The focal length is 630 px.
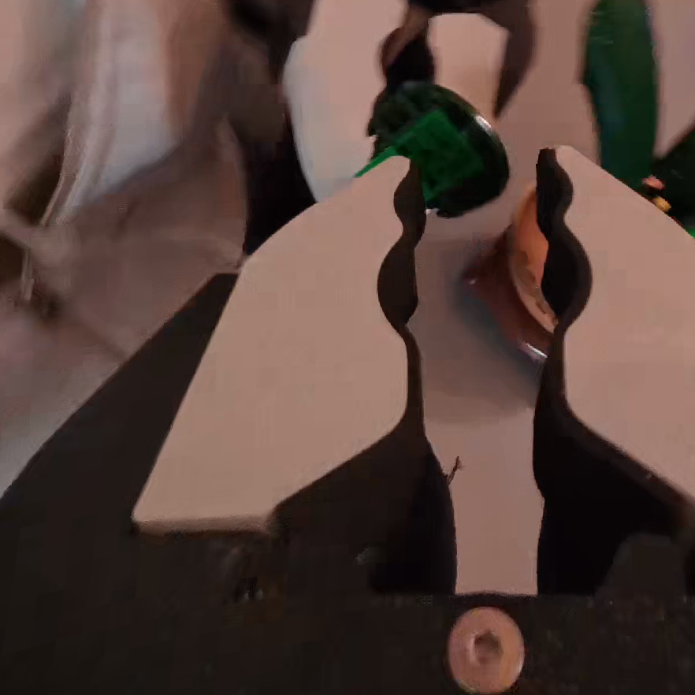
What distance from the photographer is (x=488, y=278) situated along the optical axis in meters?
0.280

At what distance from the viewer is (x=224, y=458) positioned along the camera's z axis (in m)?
0.076

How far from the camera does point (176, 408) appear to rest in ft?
0.270

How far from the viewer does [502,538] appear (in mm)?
267

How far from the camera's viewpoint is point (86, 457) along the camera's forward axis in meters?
0.080

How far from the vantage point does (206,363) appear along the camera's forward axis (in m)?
0.086

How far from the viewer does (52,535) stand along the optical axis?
0.241 feet

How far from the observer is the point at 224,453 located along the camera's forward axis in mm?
77
